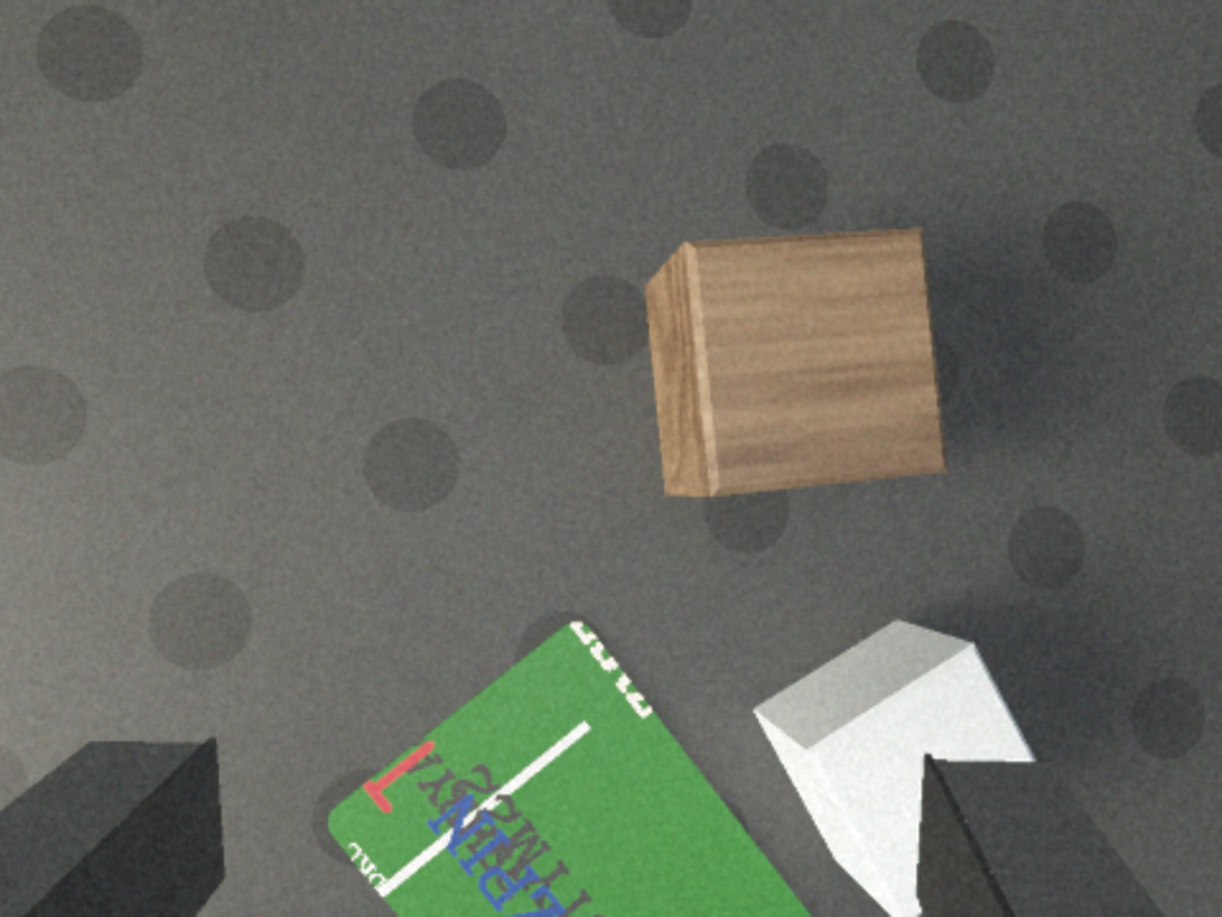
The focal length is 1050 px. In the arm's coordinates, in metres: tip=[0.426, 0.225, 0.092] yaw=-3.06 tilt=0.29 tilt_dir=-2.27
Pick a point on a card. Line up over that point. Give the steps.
Card: pixel (556, 808)
Where the gripper would land: (520, 659)
Error right in the picture ≈ 0.007 m
Error up in the picture ≈ -0.026 m
Picture right, in the arm's axes = (cos(yaw), sin(yaw)) = (cos(-3.06), sin(-3.06)) = (-0.997, -0.082)
Picture up, in the arm's axes = (-sin(yaw), cos(yaw)) = (0.082, -0.997)
Move = error right × picture right + error up × picture up = 0.007 × (-0.997, -0.082) + (-0.026) × (0.082, -0.997) = (-0.009, 0.025) m
Goal = tip + move = (0.426, 0.225) + (-0.009, 0.025) = (0.417, 0.250) m
Distance to move = √((-0.009)² + 0.025²) = 0.027 m
Lined up already (within 0.02 m)? 0.027 ≥ 0.02, so no
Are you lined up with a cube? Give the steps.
Cube: pixel (879, 745)
Where the gripper would land: (520, 659)
Error right in the picture ≈ 0.052 m
Error up in the picture ≈ -0.008 m
Picture right, in the arm's axes = (cos(yaw), sin(yaw)) = (cos(-3.06), sin(-3.06)) = (-0.997, -0.082)
Picture up, in the arm's axes = (-sin(yaw), cos(yaw)) = (0.082, -0.997)
Move = error right × picture right + error up × picture up = 0.052 × (-0.997, -0.082) + (-0.008) × (0.082, -0.997) = (-0.052, 0.004) m
Goal = tip + move = (0.426, 0.225) + (-0.052, 0.004) = (0.374, 0.229) m
Distance to move = √((-0.052)² + 0.004²) = 0.052 m
Lined up (within 0.02 m)? 0.052 ≥ 0.02, so no
